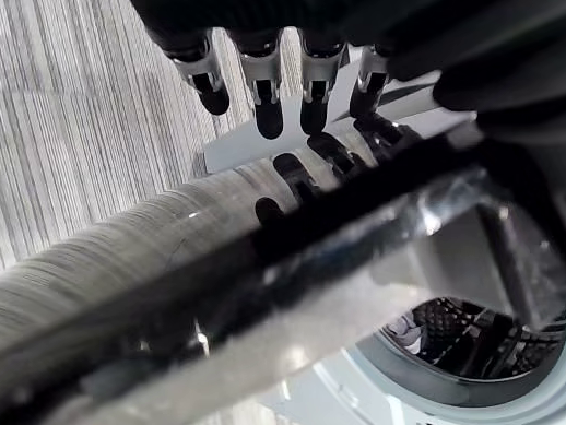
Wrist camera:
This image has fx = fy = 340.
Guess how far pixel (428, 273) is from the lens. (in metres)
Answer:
About 0.109 m.
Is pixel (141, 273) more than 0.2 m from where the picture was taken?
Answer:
Nope.
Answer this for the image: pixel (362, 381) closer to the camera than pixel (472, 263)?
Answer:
Nope.
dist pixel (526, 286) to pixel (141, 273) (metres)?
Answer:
About 0.115 m.
